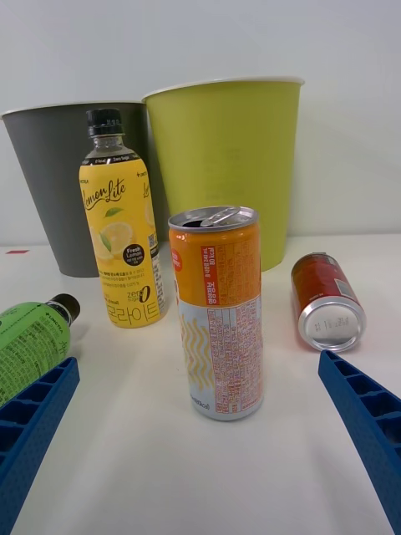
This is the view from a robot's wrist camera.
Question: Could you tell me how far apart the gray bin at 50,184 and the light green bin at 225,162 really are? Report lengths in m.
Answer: around 0.225 m

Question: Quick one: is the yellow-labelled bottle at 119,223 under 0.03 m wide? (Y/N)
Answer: N

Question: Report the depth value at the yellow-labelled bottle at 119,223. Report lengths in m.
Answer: around 0.295 m

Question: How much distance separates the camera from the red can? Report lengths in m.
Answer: around 0.254 m

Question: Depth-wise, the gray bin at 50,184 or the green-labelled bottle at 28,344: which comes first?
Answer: the green-labelled bottle

